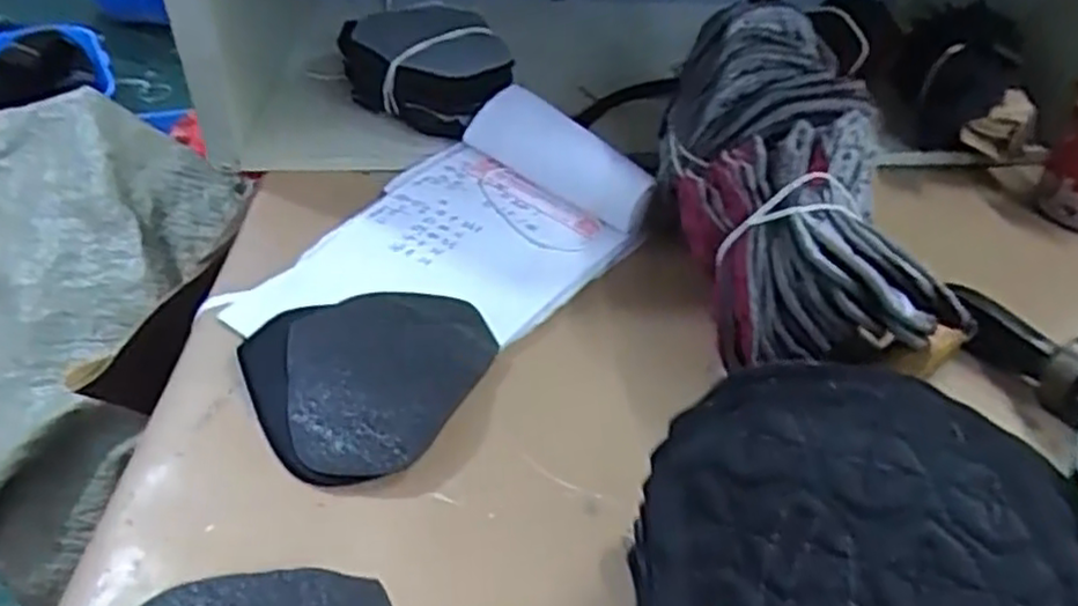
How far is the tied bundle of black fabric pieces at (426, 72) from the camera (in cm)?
55.4
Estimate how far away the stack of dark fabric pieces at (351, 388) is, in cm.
37.9
